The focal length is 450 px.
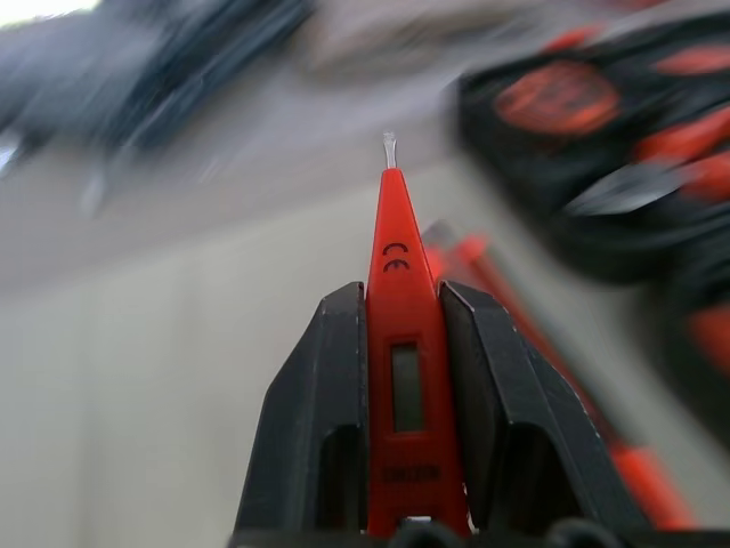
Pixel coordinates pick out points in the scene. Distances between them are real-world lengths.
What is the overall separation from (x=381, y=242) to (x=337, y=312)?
26 millimetres

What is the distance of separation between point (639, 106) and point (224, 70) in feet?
0.72

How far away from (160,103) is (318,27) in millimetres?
130

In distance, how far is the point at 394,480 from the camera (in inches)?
2.71

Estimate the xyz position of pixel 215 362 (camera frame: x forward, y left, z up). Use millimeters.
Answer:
(168, 55, -32)

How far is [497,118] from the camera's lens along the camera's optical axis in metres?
0.20

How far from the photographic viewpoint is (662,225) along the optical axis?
16.1 centimetres

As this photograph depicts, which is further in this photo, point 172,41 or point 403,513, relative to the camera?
point 172,41

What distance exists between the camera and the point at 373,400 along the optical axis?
0.07 metres

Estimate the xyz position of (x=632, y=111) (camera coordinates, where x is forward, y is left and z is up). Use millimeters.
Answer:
(204, -123, 76)

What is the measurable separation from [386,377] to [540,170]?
0.468ft

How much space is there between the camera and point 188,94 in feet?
0.81

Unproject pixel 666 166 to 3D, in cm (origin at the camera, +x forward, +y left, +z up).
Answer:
(17.9, -12.2, 4.4)

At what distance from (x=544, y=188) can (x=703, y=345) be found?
79 mm

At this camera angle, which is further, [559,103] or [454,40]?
[454,40]

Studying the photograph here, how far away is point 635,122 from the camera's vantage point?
0.20 m

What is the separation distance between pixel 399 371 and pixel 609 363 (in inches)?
4.08

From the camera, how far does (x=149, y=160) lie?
0.26 metres

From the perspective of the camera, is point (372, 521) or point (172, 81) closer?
point (372, 521)

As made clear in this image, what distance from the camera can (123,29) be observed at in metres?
0.26

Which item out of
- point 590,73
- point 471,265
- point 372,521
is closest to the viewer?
point 372,521

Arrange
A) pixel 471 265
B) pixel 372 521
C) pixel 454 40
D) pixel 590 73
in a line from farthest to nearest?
pixel 454 40 > pixel 590 73 > pixel 471 265 > pixel 372 521

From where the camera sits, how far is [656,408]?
13.5 cm
